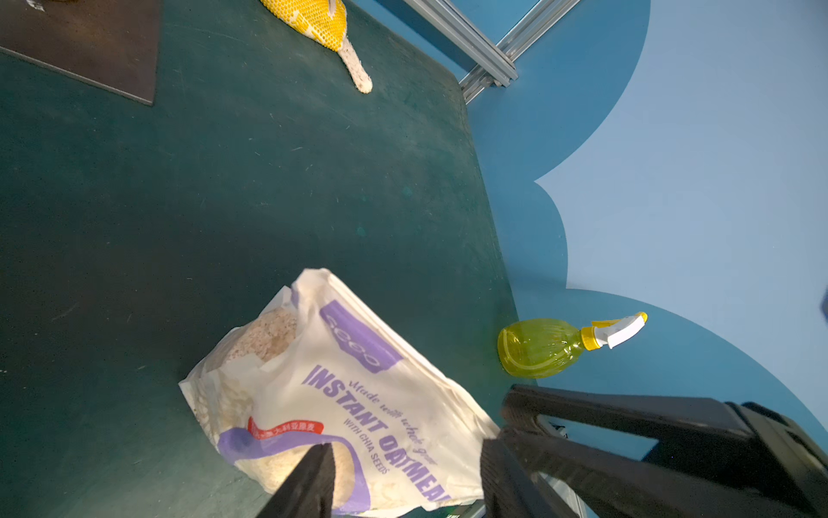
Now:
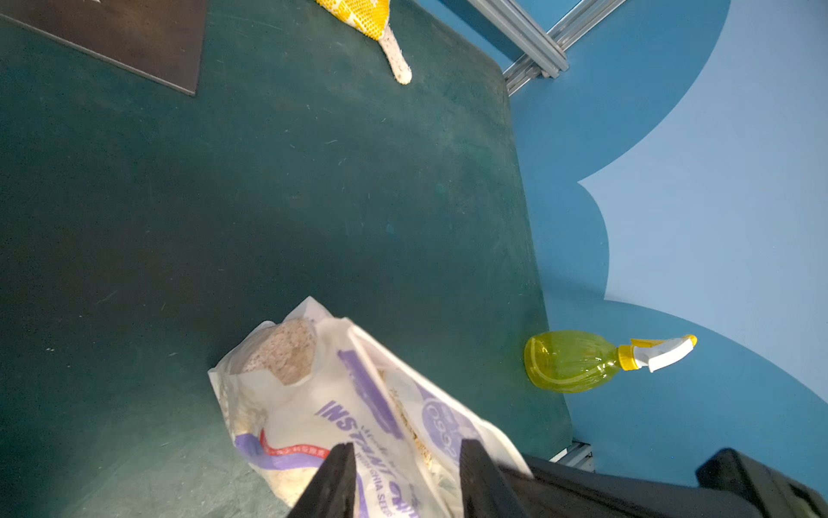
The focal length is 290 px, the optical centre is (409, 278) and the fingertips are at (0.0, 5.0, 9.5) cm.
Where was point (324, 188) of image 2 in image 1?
[292, 194]
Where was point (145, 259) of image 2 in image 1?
[106, 272]
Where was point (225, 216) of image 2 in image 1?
[191, 224]
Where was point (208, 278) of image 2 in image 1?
[175, 288]
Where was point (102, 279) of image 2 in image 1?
[59, 294]
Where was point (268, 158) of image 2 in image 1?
[232, 166]
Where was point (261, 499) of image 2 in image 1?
[245, 509]
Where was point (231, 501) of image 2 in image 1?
[213, 515]
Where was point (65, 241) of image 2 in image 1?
[15, 256]
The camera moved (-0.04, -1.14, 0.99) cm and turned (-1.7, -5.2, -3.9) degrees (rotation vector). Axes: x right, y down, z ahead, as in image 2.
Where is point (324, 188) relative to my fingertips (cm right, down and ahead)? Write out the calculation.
Same point in image 1: (292, 194)
Lens distortion: small
With the camera's turn undone = (292, 194) rotated by (1.7, 5.2, 3.9) degrees = (327, 181)
Disparity in y = 181 - 188 = -7 px, too small to triangulate
Depth by eye ≈ 29.9 cm
Right of the camera ≈ -8.7 cm
Down from the camera ≈ -8.7 cm
Offset = (right, down, depth) - fingertips = (-8.7, -8.7, 29.9) - (0.0, 5.0, 9.5) = (-8.7, -13.7, 20.4) cm
Between the fingers? no
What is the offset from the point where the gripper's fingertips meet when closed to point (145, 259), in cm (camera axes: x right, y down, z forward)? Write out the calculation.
Same point in image 1: (106, 272)
Lens distortion: small, but non-square pixels can throw off triangulation
Depth by eye ≈ 20.6 cm
Right of the camera = (x - centre x) * depth / focal length = (145 - 409) * 20.6 / 290 = -18.8 cm
Down from the camera = (y - centre y) * depth / focal length = (259 - 278) * 20.6 / 290 = -1.3 cm
Offset = (right, down, depth) - fingertips = (-18.8, -1.3, 20.6) - (0.0, 5.0, 9.5) = (-18.8, -6.3, 11.1) cm
Between the fingers? no
